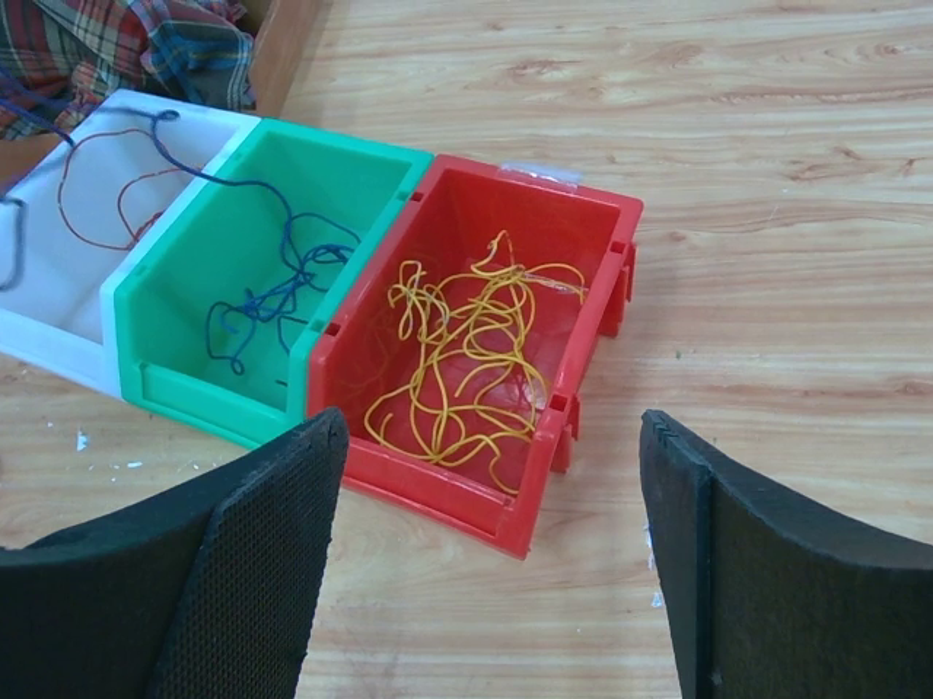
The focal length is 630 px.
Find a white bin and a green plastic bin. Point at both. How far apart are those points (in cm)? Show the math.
White bin: at (41, 321), depth ≈ 39.5 cm
Green plastic bin: at (346, 178), depth ≈ 38.5 cm
Difference across the image ≈ 21.7 cm
Depth difference = 39.5 - 38.5 = 1.0 cm
Straight-line distance = √(difference across the image² + depth difference²) = √(21.7² + 1.0²) = 21.7 cm
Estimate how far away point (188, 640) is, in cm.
7.8
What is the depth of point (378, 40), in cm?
55.3
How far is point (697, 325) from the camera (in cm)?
36.9
